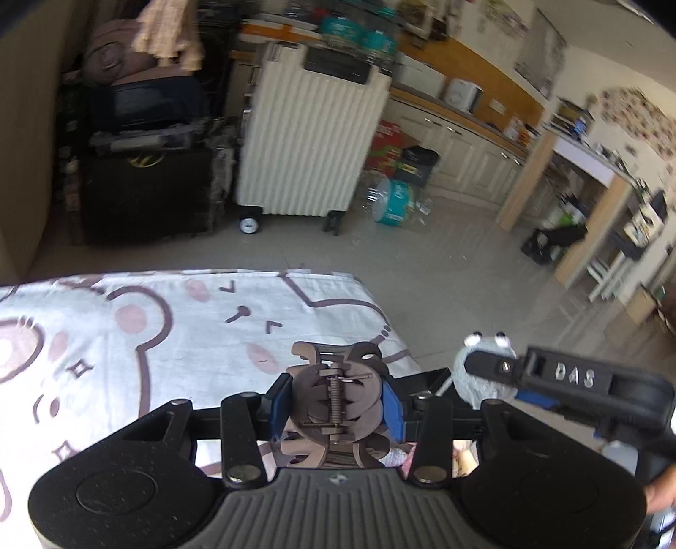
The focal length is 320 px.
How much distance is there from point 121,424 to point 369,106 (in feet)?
2.863

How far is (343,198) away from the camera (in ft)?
3.034

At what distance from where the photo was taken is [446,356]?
732mm

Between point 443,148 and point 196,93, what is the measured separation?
1327 millimetres

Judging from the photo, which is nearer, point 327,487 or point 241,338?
point 327,487

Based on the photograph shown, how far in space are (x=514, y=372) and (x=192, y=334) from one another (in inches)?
13.53

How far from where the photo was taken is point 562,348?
0.955m

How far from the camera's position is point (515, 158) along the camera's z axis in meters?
1.713

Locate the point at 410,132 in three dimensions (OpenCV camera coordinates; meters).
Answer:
(0.365, -0.871, 1.357)

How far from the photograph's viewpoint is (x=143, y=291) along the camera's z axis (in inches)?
14.51

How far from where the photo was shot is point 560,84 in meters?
1.839

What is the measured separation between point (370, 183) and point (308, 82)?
23.40 inches

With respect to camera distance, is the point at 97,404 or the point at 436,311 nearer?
the point at 97,404

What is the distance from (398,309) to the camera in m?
0.812

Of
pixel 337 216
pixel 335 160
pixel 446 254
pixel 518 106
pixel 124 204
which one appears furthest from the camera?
pixel 518 106

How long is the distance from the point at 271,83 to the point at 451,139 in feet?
4.009

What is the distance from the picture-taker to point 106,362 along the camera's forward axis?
285 mm

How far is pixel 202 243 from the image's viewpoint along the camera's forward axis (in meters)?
0.770

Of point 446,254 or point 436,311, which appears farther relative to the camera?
point 446,254

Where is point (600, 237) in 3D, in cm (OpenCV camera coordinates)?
(138.1, -37.4, 119.1)

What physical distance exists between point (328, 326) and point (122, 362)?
10.73 inches

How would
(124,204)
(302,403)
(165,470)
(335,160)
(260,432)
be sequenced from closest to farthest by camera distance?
(165,470) < (260,432) < (302,403) < (124,204) < (335,160)

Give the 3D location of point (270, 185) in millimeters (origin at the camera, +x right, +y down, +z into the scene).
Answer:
(-184, -340, 810)
